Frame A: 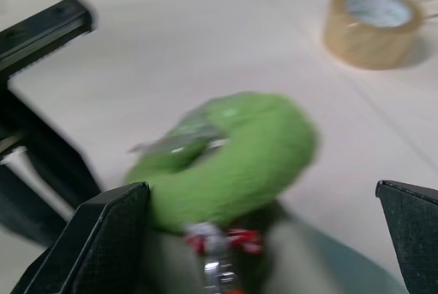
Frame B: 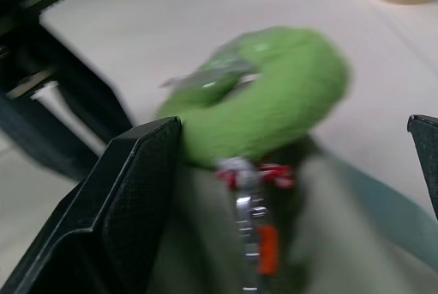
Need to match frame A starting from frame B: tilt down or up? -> Up
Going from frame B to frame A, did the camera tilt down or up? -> Up
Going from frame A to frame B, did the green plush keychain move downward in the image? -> No
